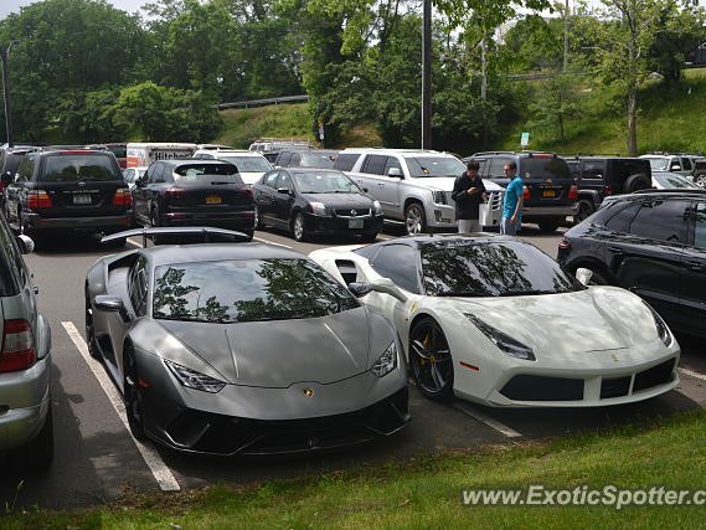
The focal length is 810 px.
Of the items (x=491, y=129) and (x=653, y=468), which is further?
(x=491, y=129)

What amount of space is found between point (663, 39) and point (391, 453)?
4732cm

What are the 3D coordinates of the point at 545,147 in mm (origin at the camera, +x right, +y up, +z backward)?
(11727, 7188, -49226)

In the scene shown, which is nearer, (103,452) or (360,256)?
(103,452)

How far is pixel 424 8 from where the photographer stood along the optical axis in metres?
21.4

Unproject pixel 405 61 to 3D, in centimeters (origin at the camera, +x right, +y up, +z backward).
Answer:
(323, 1260, -5012)

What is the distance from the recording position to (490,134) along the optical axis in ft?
169

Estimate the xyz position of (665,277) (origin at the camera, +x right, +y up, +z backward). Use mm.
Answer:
(3291, -131, -8481)

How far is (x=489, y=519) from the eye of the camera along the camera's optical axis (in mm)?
4066

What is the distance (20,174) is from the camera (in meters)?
16.2

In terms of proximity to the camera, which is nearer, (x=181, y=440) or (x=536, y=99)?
(x=181, y=440)

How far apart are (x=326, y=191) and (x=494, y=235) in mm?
10378

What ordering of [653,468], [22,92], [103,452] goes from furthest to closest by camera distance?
[22,92] → [103,452] → [653,468]

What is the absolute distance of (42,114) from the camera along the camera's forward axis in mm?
78962

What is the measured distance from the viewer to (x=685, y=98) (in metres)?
47.7

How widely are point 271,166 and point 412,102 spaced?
2657 centimetres

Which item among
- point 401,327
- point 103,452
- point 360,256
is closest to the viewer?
point 103,452

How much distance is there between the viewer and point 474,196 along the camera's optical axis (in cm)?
1355

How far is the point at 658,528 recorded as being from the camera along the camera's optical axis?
379 centimetres

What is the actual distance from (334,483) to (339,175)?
1450cm

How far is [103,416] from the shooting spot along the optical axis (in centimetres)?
637

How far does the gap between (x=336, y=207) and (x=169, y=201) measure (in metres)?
3.54

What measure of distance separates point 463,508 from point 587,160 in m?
18.4
